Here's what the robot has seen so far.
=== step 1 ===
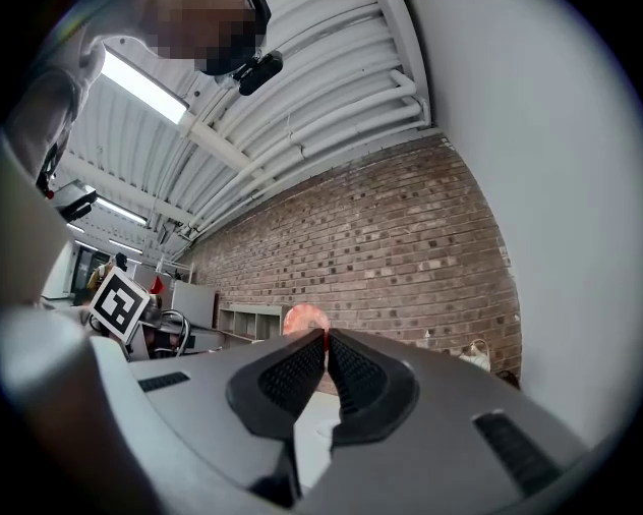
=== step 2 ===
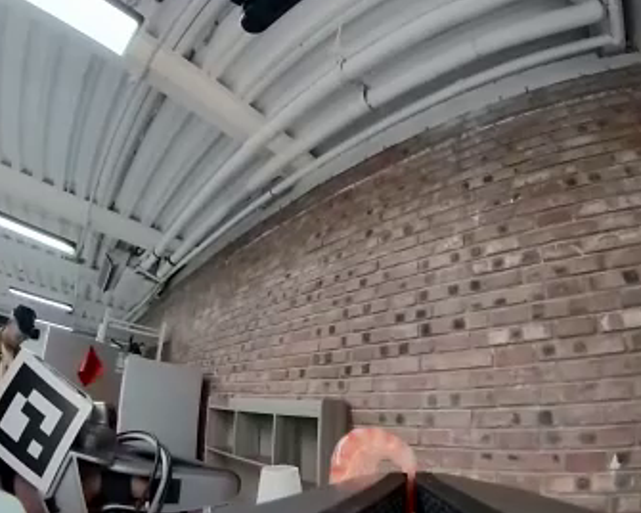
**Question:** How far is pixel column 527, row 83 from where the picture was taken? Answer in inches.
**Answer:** 41.8

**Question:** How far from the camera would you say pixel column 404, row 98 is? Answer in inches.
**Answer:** 51.1

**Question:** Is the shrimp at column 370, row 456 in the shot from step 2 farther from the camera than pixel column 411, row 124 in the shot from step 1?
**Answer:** nope

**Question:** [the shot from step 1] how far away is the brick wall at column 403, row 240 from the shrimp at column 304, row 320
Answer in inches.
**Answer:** 35.6

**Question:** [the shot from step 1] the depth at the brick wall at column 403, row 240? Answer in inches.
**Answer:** 33.6

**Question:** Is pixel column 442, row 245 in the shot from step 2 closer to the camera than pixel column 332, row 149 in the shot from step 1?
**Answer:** yep

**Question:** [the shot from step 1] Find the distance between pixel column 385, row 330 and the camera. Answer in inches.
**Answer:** 30.2

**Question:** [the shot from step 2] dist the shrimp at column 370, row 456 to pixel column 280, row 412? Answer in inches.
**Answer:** 41.1

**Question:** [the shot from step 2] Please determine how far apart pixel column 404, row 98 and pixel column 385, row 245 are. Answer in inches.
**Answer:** 28.2

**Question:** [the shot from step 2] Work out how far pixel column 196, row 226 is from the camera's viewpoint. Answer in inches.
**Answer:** 103.2

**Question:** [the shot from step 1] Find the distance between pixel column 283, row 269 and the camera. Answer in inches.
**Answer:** 50.3

